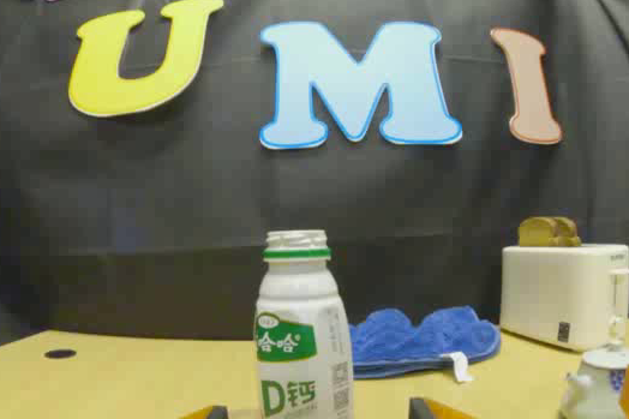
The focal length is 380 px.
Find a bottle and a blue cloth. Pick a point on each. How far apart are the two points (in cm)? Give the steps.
Bottle: pixel (300, 312), depth ≈ 20.7 cm
Blue cloth: pixel (396, 348), depth ≈ 47.4 cm
Offset in the image plane ≈ 16.4 cm
Depth offset = 47.4 - 20.7 = 26.7 cm
Straight-line distance = √(offset in the image plane² + depth offset²) = √(16.4² + 26.7²) = 31.3 cm
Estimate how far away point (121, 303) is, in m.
0.68
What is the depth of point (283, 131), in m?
0.67
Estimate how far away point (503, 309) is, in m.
0.63
